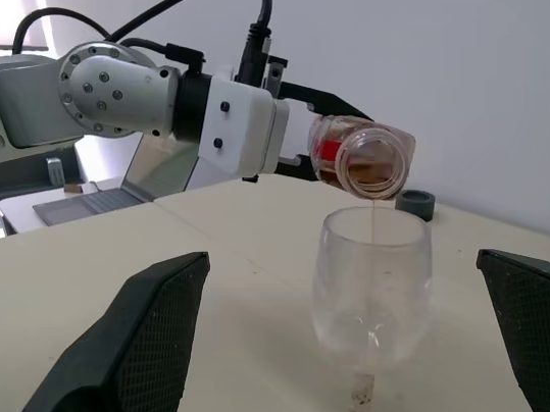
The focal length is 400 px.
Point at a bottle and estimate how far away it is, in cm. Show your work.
Location: (360, 155)
Edge pixels: (348, 190), (369, 120)
Size in pixels = sqrt((369 - 348)^2 + (190 - 120)^2) = 73 px
Actual size: about 4.1 cm
Distance = focal length * actual size / size in pixels = 400 * 4.1 / 73 = 22.5 cm
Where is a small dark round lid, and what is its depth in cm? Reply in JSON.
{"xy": [414, 201], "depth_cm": 63.2}
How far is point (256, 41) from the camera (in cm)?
21.9
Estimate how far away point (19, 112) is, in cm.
23.9
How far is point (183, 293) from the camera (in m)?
0.083
